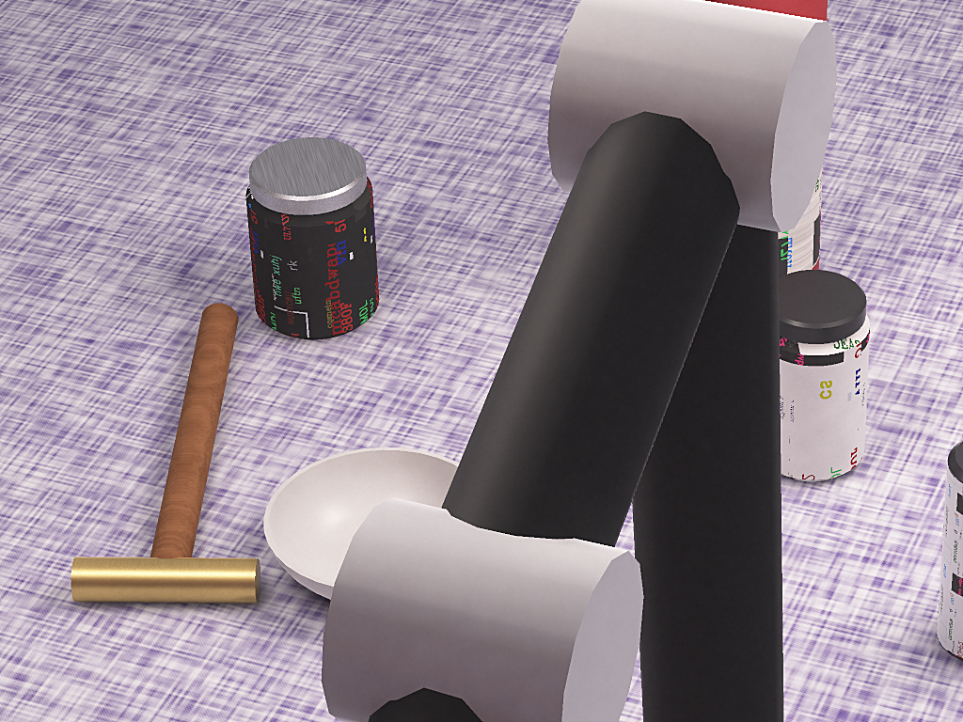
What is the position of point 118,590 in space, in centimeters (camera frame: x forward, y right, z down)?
(198.9, -21.6, 13.7)

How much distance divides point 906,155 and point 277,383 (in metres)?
0.51

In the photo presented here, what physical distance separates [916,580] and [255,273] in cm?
50.0

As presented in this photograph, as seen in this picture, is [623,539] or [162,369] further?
[162,369]

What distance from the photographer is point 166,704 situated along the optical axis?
192.7 centimetres

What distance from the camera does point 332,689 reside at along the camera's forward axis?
1107mm

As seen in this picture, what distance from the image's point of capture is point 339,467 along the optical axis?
205.3 cm

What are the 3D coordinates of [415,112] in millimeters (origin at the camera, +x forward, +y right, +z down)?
(2456, -49, -182)

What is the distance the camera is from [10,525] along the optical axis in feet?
6.79

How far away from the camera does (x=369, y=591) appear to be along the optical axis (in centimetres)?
109.5

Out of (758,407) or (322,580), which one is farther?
(322,580)

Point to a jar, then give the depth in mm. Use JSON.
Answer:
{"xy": [312, 238], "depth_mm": 2169}

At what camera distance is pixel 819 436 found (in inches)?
80.76

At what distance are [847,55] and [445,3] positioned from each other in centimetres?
31.7

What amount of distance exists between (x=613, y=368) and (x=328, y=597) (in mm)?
847

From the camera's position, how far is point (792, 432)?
6.737ft

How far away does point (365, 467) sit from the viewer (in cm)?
205.8

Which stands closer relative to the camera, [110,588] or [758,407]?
[758,407]
